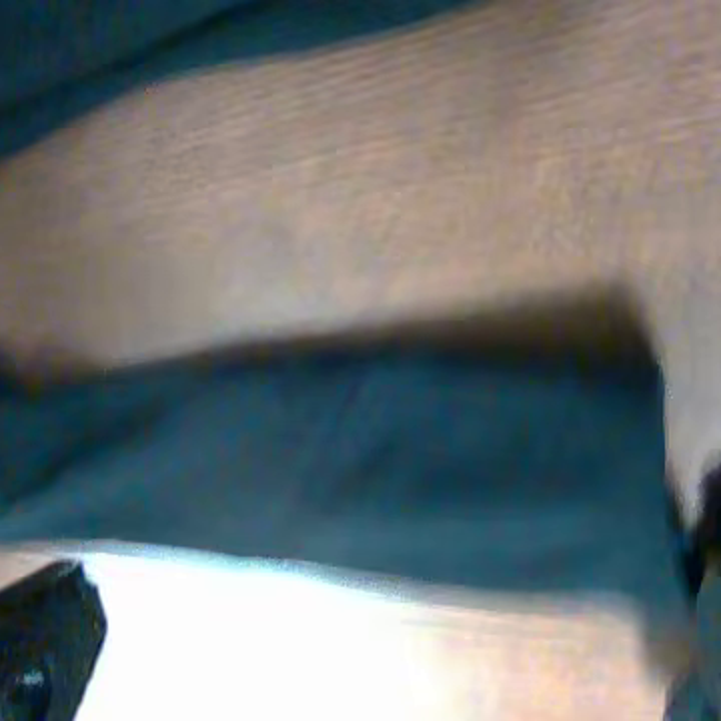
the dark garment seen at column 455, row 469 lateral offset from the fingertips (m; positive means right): 0.020
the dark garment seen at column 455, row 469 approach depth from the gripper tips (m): 0.109
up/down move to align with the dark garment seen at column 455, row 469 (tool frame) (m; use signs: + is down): 0.052
